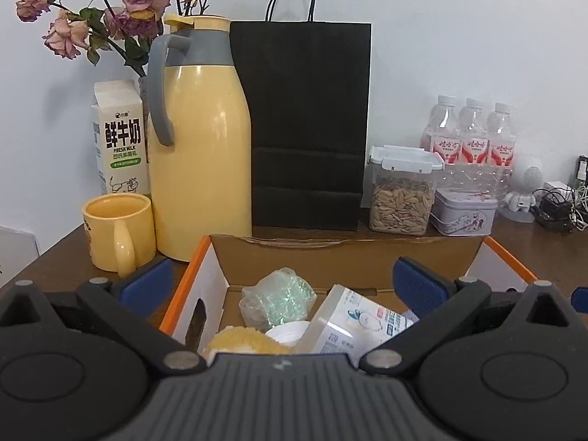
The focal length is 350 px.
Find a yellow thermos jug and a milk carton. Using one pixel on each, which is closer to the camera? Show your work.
Yellow thermos jug: pixel (199, 116), depth: about 38.9 cm
Milk carton: pixel (118, 104), depth: about 47.4 cm
Comparison: 38.9 < 47.4
Closer: yellow thermos jug
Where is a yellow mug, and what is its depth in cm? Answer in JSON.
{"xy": [118, 221], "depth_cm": 37.0}
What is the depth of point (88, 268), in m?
0.391
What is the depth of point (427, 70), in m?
0.586
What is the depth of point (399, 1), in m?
0.556
